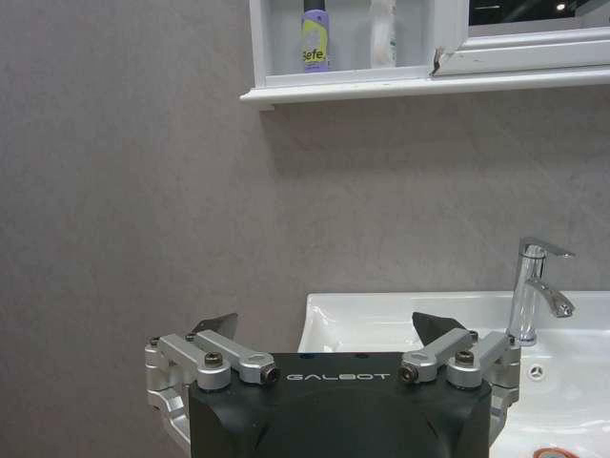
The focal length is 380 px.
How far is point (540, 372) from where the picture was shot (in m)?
0.626

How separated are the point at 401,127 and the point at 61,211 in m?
0.717

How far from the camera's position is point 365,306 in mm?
735

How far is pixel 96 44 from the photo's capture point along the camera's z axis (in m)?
0.709

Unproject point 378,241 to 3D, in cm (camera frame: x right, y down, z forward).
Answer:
(14.2, 1.6, 73.6)

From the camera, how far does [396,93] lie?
1.864ft

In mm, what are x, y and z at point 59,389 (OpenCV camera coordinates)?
(-594, 376, 899)

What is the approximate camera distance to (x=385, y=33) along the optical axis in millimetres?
576

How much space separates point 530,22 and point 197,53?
55.5 centimetres

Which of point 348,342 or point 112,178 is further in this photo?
point 112,178

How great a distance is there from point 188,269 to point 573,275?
0.764 meters

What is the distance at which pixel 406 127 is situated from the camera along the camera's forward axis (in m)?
0.682

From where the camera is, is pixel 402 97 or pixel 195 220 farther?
pixel 195 220

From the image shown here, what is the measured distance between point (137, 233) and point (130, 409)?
0.440m

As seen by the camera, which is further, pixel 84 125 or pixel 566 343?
pixel 84 125

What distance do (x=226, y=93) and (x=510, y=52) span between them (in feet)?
1.558

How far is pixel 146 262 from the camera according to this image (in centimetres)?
79.9

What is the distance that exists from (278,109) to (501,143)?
410 millimetres

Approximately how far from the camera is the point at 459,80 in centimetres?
55.0

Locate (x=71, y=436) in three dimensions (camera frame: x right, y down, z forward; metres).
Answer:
(-0.583, 0.505, 0.929)

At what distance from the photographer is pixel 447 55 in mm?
547
